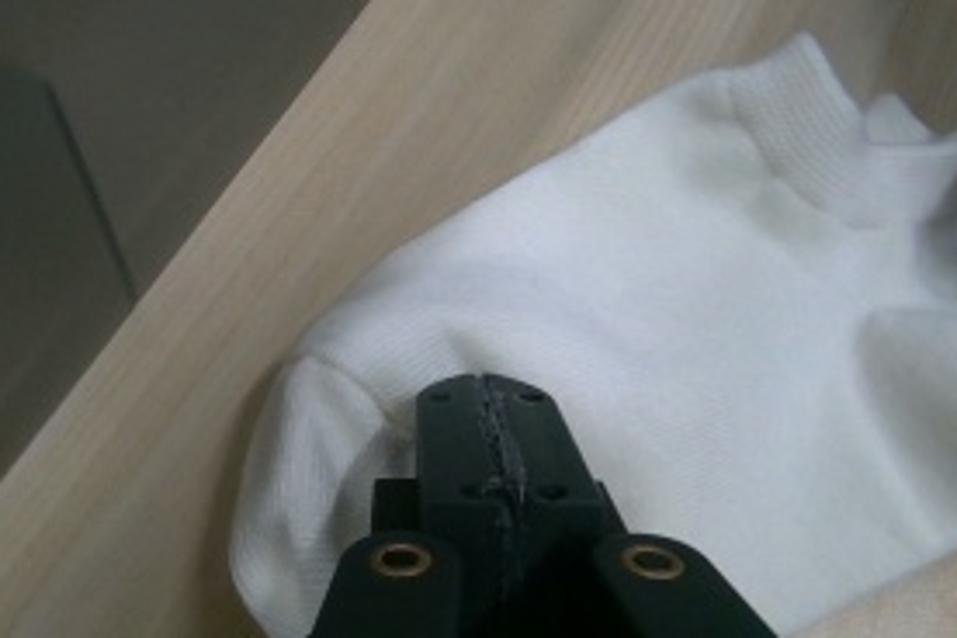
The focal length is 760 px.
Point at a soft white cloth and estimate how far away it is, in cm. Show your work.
Pixel: (833, 400)
Edges: (565, 154), (792, 630)
Size in the image = sqrt((792 - 565)**2 + (630 - 154)**2) = 527 px
True size ~ 8.0 cm
Depth = focal length * true size / size in the image = 760 * 8.0 / 527 = 11.5 cm
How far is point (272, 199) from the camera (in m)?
0.14
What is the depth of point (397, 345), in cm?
9.9
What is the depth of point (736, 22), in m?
0.17
